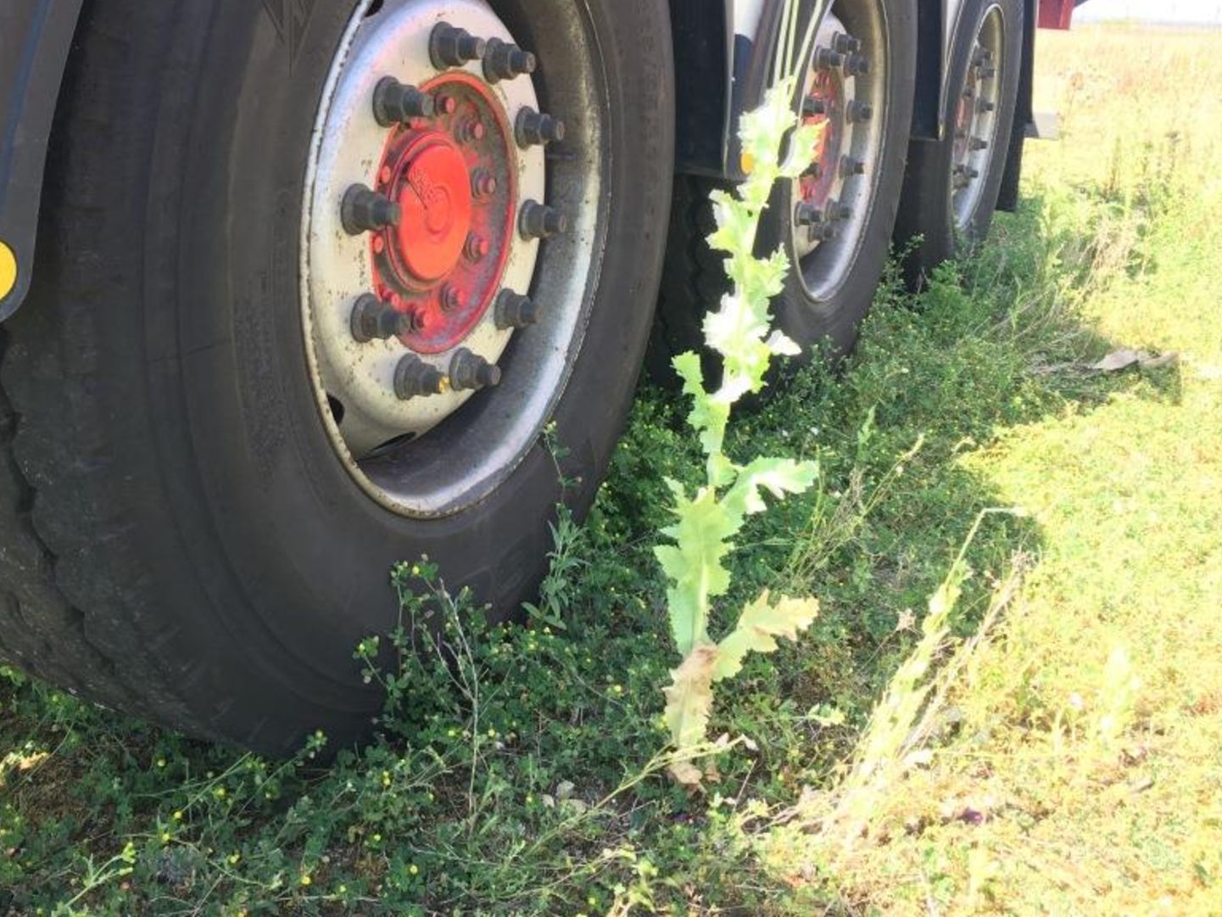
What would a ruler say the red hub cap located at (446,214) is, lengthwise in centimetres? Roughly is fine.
Best guess, 31 centimetres.

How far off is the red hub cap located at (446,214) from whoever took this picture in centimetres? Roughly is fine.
Estimated at 213 centimetres.

